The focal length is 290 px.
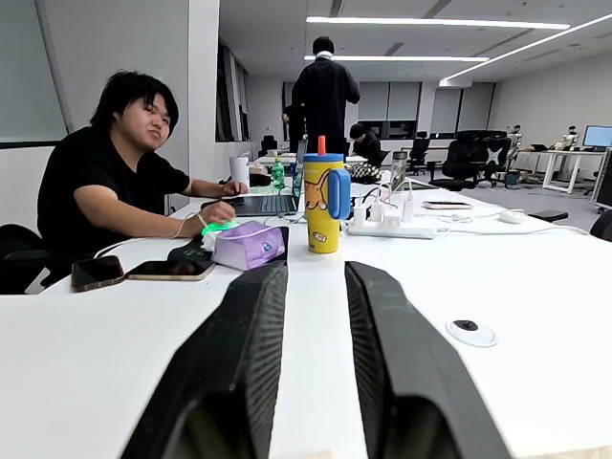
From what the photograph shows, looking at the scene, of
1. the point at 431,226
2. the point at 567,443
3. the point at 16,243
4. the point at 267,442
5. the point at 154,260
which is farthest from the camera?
the point at 16,243

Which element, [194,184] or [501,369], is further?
[194,184]

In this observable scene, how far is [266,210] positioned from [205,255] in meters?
0.428

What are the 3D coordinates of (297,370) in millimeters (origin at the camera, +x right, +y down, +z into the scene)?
(-16, 130, 314)

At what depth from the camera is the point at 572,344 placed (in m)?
0.345

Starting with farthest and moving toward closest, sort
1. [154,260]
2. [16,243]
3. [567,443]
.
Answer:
[16,243]
[154,260]
[567,443]

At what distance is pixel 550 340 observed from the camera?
353 mm

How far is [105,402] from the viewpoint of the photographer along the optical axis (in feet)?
0.900

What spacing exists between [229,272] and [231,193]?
0.761 m

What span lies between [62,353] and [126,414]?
5.78 inches

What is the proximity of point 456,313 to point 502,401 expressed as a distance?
152mm

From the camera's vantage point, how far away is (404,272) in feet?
1.790

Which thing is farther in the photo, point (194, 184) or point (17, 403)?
point (194, 184)

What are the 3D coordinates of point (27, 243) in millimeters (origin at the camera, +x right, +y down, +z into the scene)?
(-998, -25, 1009)

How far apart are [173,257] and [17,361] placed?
299 millimetres

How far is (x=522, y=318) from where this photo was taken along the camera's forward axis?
1.306 ft

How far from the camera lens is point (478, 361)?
322mm

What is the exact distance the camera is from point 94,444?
9.23 inches

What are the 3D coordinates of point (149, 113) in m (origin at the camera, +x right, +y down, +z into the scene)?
(-0.501, -0.422, 0.894)

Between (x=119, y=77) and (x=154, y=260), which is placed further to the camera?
(x=119, y=77)

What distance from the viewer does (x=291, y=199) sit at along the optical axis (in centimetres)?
117.8

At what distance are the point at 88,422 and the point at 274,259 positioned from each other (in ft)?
1.297

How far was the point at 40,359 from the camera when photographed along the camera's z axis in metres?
0.326
